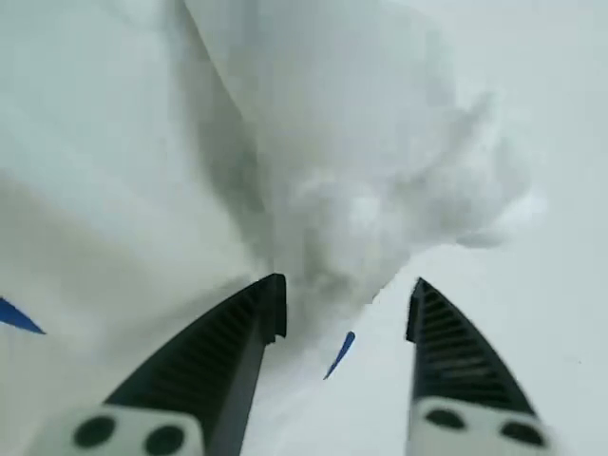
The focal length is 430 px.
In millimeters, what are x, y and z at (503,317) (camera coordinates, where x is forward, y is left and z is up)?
(216, -95, -45)

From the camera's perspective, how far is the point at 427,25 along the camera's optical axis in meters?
0.173

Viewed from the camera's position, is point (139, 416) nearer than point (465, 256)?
Yes

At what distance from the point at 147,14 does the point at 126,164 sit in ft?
0.179

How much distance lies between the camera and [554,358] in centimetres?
22.8

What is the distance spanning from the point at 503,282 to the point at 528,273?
0.014 metres

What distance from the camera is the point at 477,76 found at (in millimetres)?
185

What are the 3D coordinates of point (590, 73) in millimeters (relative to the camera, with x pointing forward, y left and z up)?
(197, -127, 71)

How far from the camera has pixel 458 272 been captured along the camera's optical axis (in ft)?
0.673

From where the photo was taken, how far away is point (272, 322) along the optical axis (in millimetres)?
124

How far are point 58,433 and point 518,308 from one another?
20.6 centimetres

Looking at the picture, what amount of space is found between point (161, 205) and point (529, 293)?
179 millimetres

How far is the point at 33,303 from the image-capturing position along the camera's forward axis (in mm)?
167

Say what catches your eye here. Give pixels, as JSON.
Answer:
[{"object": "white shirt", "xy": [361, 172]}]

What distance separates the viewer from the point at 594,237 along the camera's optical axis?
0.714ft

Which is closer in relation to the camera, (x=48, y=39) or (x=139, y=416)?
(x=139, y=416)

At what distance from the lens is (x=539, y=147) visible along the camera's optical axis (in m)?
0.200

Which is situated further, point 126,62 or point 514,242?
point 514,242
